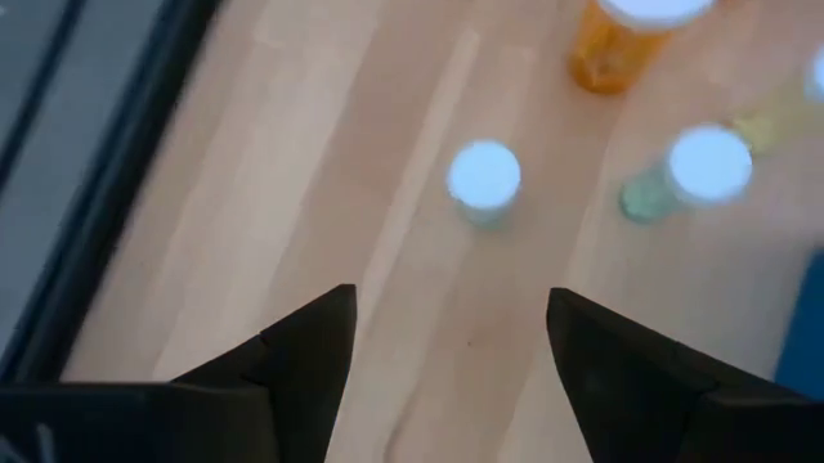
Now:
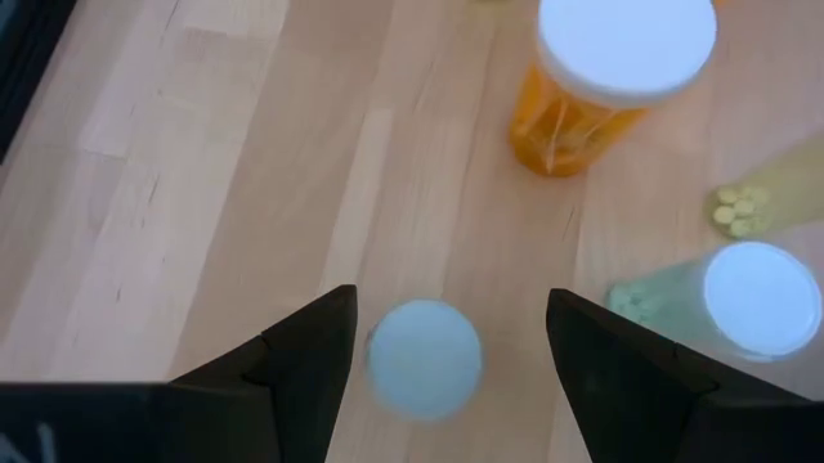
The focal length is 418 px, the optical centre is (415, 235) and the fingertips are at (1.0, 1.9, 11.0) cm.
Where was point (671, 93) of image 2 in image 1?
[689, 19]
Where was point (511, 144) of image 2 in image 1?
[569, 65]
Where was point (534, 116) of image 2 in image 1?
[587, 40]
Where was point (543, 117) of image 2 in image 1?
[593, 41]
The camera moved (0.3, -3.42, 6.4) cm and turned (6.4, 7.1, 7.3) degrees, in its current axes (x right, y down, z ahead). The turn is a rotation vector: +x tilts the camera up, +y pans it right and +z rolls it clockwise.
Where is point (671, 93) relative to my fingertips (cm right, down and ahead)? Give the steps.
Same point in image 1: (689, 19)
Lens distortion: small
With the camera's turn undone = (689, 19) rotated by (-6.4, -7.1, -7.3) degrees = (586, 61)
Disparity in x = 586 − 671 = -85 px
Pixels from centre = 586 − 415 = 171 px
Depth = (focal length × move right − pixels from centre × move ahead) ÷ disparity = (418 × 0.3 − 171 × 6.4) ÷ (-85) = (125.4 − 1094.4) ÷ (-85) = -969 ÷ (-85) = 11.4 cm
Right of the camera = (x − centre x) × depth ÷ focal length = (671 − 415) × 11.4 ÷ 418 = 7.0 cm
Down from the camera = (y − centre y) × depth ÷ focal length = (93 − 235) × 11.4 ÷ 418 = -3.9 cm
From the fingertips = (right, down, depth) − fingertips = (7.0, -3.9, 11.4) − (1.0, 1.9, 11.0) = (6.0, -5.8, 0.4) cm
Between the fingers? no
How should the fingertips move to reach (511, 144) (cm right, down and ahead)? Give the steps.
Same point in image 1: (569, 65)
Lens distortion: small
With the camera's turn undone = (569, 65) rotated by (-6.4, -7.1, -7.3) degrees = (490, 108)
Disparity in y = 108 − 144 = -36 px
Pixels from centre = 108 − 235 = -127 px
Depth = (focal length × move down − pixels from centre × move ahead) ÷ disparity = (418 × (-3.42) − (-127) × 6.4) ÷ (-36) = (-1429.56 − (-812.8)) ÷ (-36) = -616.76 ÷ (-36) = 17.1 cm
Right of the camera = (x − centre x) × depth ÷ focal length = (511 − 415) × 17.1 ÷ 418 = 3.9 cm
Down from the camera = (y − centre y) × depth ÷ focal length = (144 − 235) × 17.1 ÷ 418 = -3.7 cm
From the fingertips = (right, down, depth) − fingertips = (3.9, -3.7, 17.1) − (1.0, 1.9, 11.0) = (2.9, -5.6, 6.1) cm
Between the fingers? no
